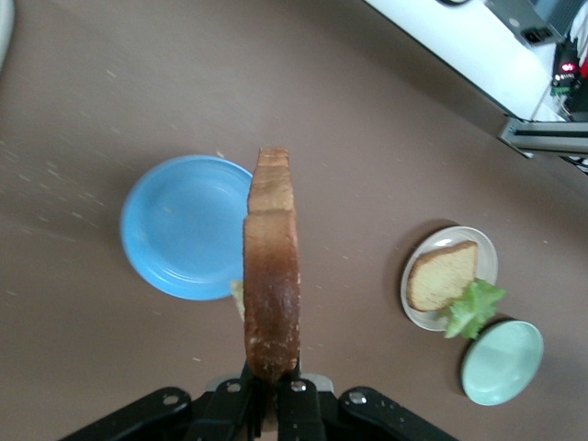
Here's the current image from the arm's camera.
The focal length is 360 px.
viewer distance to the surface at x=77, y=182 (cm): 43.6
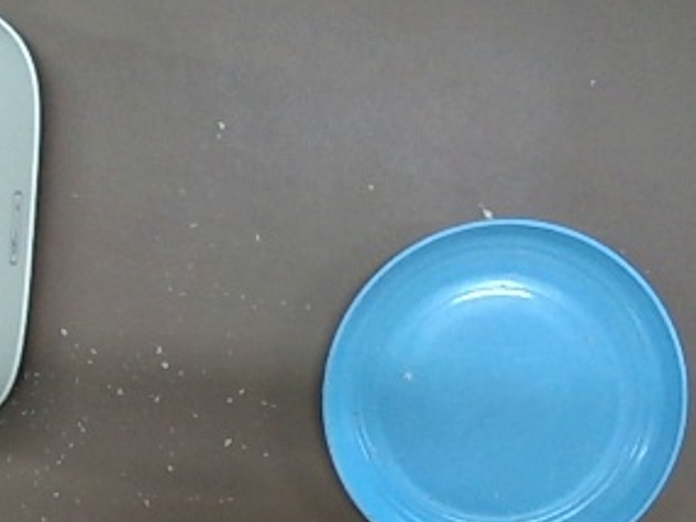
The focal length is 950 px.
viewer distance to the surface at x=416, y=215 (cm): 53.3
